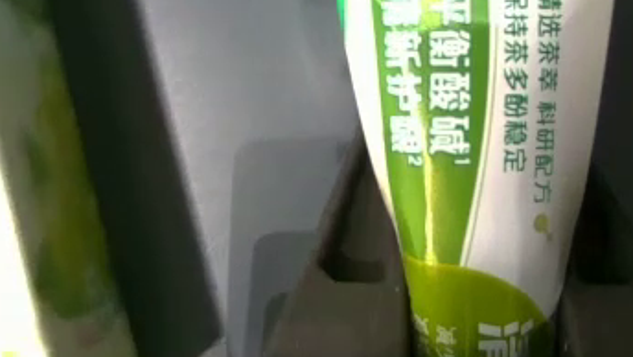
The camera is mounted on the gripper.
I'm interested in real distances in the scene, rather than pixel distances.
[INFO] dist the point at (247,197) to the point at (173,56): 0.04 m
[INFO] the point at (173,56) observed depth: 0.14 m
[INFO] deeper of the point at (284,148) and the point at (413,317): The point at (284,148)
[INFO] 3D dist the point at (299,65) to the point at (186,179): 0.04 m
